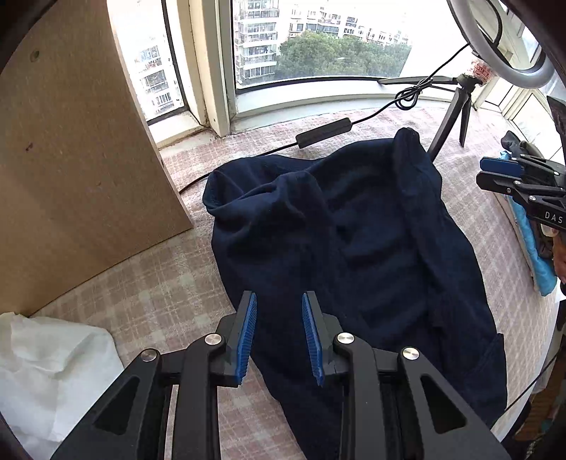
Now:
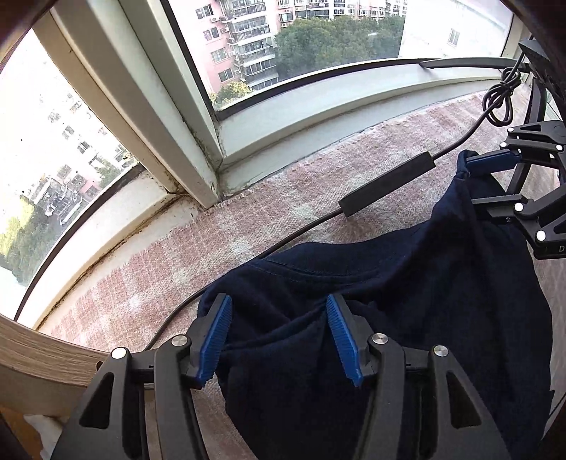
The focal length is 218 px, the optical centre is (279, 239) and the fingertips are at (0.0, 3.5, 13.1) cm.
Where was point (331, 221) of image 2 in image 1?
[290, 149]
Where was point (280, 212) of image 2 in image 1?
[263, 143]
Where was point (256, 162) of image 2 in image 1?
[254, 120]
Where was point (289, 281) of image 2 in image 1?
[263, 165]
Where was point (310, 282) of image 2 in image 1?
[274, 167]
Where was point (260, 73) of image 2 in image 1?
[258, 78]
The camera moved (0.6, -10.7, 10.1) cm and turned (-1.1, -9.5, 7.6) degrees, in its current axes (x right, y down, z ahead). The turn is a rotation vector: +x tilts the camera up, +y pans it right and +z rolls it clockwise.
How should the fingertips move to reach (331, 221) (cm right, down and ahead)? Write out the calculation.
In image 1: (290, 149)
Lens distortion: too large to triangulate
Depth by eye ≈ 15.0 cm
Right of the camera = (x - centre x) · depth / focal length = (331 - 279) · 15.0 / 218 = 3.6 cm
Down from the camera = (y - centre y) · depth / focal length = (221 - 239) · 15.0 / 218 = -1.2 cm
From the fingertips = (right, down, depth) - fingertips = (3.6, -1.2, 15.0) - (0.0, 3.5, 13.1) = (3.6, -4.7, 1.9) cm
Between the fingers? no
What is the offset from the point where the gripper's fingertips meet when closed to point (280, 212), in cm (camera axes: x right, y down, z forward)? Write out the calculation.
In image 1: (263, 143)
Lens distortion: too large to triangulate
Depth by eye ≈ 15.6 cm
Right of the camera = (x - centre x) · depth / focal length = (280 - 279) · 15.6 / 218 = 0.1 cm
Down from the camera = (y - centre y) · depth / focal length = (212 - 239) · 15.6 / 218 = -1.9 cm
From the fingertips = (right, down, depth) - fingertips = (0.1, -1.9, 15.6) - (0.0, 3.5, 13.1) = (0.1, -5.4, 2.5) cm
Between the fingers? no
